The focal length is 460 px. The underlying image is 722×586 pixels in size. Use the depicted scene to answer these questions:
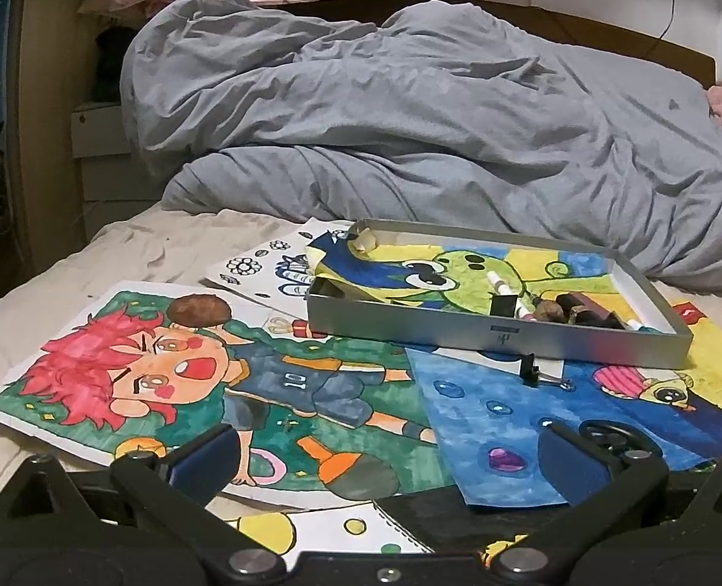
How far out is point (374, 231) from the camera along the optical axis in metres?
0.608

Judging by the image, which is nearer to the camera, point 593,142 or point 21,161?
point 593,142

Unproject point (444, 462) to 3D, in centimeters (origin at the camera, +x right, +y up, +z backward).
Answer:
(4.9, -10.0, -25.7)

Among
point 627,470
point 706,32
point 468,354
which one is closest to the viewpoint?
point 627,470

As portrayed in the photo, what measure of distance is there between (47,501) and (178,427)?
0.682 feet

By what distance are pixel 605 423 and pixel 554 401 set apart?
0.046 meters

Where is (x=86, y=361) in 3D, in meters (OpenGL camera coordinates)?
(-0.221, -0.052, -0.320)

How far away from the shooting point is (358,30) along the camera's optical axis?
0.850m

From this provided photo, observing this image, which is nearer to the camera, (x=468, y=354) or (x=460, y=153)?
(x=468, y=354)

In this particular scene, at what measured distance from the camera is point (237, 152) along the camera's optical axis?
2.375 feet

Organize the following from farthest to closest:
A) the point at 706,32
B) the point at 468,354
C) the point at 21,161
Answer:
1. the point at 706,32
2. the point at 21,161
3. the point at 468,354

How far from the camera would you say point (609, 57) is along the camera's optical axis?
88.0 cm

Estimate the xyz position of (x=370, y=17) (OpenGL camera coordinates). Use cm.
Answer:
(1.5, 76.9, -112.5)

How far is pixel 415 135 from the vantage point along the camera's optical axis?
0.637 meters

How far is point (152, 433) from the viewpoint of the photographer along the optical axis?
0.854 feet

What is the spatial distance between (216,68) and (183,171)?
20.9 centimetres

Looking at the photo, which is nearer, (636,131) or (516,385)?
(516,385)

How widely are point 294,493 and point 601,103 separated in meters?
0.822

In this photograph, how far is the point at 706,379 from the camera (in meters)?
0.326

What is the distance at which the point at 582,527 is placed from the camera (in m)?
0.063

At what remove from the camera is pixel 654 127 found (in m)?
0.639

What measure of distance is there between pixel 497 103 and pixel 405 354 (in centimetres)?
45.4

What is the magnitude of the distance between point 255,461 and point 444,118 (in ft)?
1.781
